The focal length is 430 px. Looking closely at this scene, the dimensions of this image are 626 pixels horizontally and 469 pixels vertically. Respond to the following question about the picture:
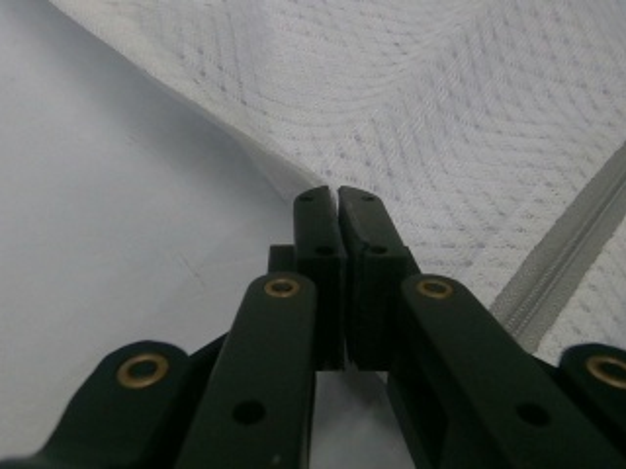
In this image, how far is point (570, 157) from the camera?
0.431 ft

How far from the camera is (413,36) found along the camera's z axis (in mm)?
155

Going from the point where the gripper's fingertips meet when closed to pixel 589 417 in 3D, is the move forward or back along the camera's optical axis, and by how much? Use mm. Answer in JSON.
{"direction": "back", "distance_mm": 56}

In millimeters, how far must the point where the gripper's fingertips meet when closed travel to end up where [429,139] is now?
48

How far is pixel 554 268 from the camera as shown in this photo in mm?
114

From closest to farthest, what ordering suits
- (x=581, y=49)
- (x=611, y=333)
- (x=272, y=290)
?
(x=272, y=290), (x=611, y=333), (x=581, y=49)

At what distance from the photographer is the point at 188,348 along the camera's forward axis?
106 mm

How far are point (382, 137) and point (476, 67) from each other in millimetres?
47

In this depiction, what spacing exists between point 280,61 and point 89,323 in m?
0.103

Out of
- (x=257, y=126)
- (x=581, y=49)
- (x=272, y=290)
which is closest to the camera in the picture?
(x=272, y=290)

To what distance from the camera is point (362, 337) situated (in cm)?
8.3

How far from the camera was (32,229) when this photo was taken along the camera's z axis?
118 mm

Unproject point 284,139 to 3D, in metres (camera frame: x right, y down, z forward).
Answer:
(-0.008, -0.028, 0.123)

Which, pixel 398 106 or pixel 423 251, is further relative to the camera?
pixel 398 106

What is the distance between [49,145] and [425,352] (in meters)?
0.128

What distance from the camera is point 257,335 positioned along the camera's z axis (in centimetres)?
6.3

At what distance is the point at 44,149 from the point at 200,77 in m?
0.054

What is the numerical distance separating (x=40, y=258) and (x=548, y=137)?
0.156m

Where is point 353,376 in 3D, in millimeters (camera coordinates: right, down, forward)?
(9, 31, 93)

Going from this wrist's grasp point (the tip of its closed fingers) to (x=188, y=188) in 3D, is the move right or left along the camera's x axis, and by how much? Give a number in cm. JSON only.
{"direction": "left", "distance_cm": 4.5}

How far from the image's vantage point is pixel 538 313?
0.100m

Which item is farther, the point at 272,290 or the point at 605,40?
the point at 605,40

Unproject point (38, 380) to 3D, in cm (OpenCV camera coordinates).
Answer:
(-6.7, 3.5, 10.1)

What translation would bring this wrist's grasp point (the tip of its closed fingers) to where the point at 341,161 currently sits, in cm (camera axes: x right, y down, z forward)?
(0.0, -2.3, 1.1)

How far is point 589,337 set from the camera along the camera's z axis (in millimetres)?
98

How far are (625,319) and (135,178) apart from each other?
13.8cm

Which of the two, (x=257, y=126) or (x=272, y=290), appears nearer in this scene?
(x=272, y=290)
